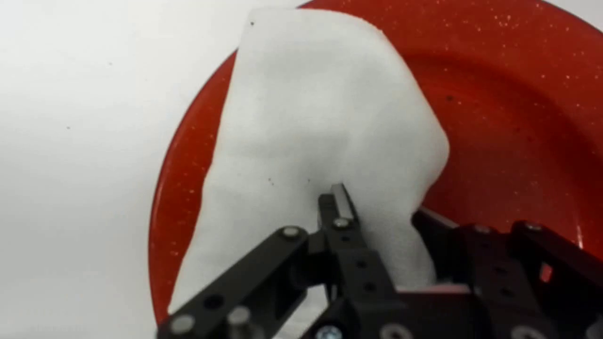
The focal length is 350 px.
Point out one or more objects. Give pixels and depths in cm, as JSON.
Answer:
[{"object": "cloth", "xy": [306, 118], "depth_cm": 15.8}, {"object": "red plate", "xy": [494, 155], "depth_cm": 18.7}]

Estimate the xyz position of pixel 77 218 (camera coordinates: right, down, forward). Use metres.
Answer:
(-0.139, 0.030, 0.215)

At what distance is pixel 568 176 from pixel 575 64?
56 millimetres

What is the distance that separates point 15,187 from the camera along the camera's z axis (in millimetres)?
220

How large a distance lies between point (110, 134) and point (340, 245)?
178mm

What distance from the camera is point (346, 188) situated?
6.02 inches

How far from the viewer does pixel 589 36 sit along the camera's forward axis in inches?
6.35

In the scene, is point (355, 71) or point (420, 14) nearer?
point (355, 71)

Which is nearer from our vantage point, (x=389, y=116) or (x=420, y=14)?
(x=389, y=116)

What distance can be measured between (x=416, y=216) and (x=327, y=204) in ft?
0.120

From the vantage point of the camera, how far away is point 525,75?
0.567ft

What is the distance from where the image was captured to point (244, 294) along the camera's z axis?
0.090 m

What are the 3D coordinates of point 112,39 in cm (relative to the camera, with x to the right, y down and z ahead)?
(-12.2, -8.4, 22.3)

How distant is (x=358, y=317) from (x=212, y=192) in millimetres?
105

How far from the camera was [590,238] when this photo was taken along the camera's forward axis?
0.584ft

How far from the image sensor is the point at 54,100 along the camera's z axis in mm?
223

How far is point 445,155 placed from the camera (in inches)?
5.82

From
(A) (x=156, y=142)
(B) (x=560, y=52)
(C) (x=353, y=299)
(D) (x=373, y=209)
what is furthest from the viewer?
(A) (x=156, y=142)
